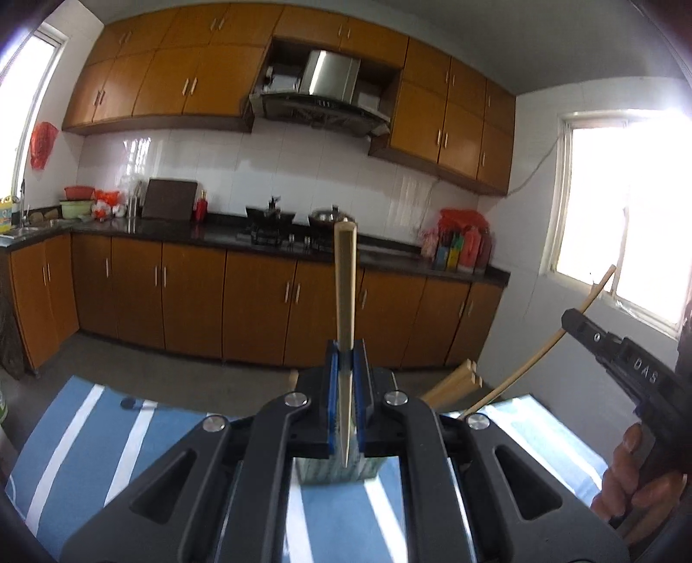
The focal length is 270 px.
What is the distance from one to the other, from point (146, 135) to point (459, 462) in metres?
2.411

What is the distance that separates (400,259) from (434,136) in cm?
92.8

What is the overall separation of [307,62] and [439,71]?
0.972m

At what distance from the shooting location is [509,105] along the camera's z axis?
1.626 m

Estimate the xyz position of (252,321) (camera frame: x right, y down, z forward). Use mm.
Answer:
(-533, 224, 1452)

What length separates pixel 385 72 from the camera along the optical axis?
1.476m

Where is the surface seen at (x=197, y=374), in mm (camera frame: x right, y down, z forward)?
(-886, 546, 1346)

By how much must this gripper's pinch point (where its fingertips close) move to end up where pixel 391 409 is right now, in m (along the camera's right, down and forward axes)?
(0.015, 0.005, -0.055)

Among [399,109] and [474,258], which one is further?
[474,258]

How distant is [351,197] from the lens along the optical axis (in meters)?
1.955

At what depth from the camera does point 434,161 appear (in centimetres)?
163.9

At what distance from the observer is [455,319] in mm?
1794

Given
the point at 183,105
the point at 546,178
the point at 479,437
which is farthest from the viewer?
the point at 546,178

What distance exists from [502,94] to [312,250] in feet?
7.067

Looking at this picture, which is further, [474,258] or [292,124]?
[474,258]

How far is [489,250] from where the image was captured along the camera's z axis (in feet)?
6.430

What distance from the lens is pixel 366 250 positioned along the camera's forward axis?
1.897 meters

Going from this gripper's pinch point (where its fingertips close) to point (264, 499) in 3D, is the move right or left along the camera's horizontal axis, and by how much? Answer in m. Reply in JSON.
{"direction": "left", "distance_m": 0.018}

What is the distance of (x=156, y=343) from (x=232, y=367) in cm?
53.4

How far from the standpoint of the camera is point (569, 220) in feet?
4.560

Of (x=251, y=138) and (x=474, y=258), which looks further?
(x=474, y=258)

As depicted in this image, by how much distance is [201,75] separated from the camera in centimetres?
109.6

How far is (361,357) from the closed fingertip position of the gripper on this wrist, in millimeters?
25

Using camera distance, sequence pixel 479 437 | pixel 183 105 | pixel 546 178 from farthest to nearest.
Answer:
pixel 546 178 > pixel 183 105 > pixel 479 437

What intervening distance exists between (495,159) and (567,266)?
1016 millimetres

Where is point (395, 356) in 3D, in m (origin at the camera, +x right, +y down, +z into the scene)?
(0.348, 0.509, 1.771)

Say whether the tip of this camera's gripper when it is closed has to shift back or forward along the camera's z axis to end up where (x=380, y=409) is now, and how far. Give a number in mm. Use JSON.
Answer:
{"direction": "back", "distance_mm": 51}
